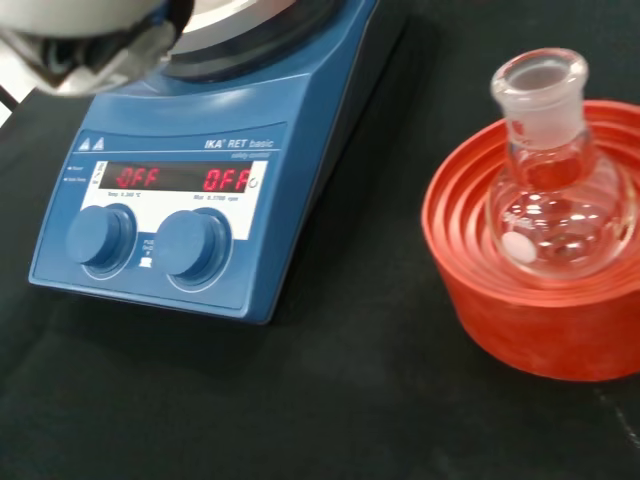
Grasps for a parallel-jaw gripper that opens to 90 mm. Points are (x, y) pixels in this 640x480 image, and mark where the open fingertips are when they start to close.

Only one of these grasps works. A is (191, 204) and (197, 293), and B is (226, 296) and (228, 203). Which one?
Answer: A

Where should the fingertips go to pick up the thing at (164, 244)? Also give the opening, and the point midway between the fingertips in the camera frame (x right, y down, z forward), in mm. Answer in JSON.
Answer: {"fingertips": [[175, 301], [203, 197]], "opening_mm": 52, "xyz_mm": [-62, 3, 285]}

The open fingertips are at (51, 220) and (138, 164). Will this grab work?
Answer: No

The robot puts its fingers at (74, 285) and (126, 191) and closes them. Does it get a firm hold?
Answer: Yes

